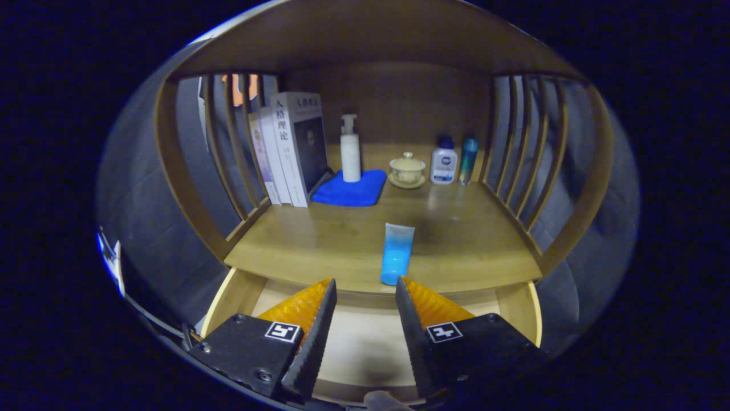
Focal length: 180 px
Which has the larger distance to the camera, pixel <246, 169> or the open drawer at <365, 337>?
Pixel <246, 169>, it's more distant.
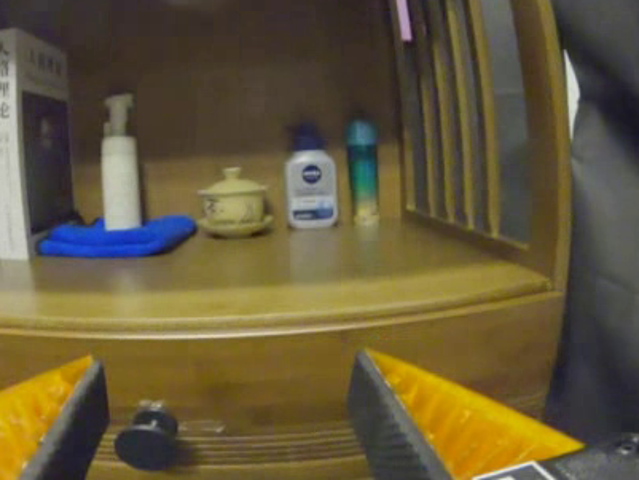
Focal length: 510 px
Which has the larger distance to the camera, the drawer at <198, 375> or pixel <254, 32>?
Pixel <254, 32>, it's more distant.
